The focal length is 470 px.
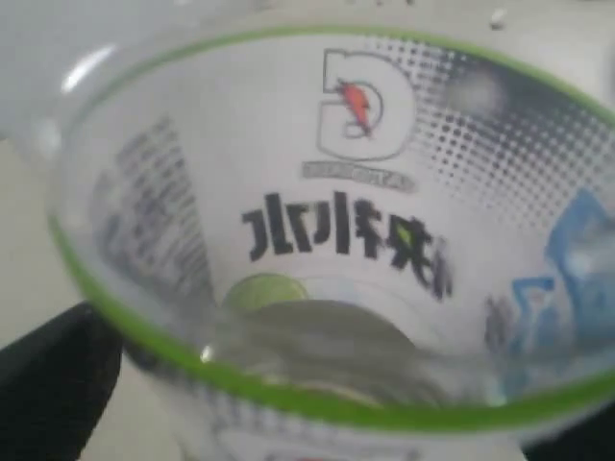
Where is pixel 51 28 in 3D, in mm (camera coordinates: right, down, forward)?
(-152, -108, 286)

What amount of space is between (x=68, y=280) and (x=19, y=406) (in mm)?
146

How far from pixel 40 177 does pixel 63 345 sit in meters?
0.203

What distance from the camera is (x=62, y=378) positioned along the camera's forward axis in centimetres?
9.0

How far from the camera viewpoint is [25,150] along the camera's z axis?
27.9cm

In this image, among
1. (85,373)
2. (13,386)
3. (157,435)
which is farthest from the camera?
(157,435)

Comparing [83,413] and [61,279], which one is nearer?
[83,413]

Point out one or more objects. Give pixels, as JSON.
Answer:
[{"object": "bottle", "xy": [364, 192]}]

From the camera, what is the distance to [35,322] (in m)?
0.194

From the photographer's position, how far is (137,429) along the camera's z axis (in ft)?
0.544

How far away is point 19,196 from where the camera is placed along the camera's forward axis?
0.249 m

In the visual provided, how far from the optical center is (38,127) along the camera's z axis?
29.8 centimetres

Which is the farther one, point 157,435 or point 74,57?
point 74,57

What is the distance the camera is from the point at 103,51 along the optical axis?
0.330m

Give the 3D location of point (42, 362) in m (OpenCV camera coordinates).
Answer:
(-0.046, 0.027, 0.084)

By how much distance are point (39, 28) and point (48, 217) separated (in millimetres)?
119

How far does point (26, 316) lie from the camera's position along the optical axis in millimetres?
196
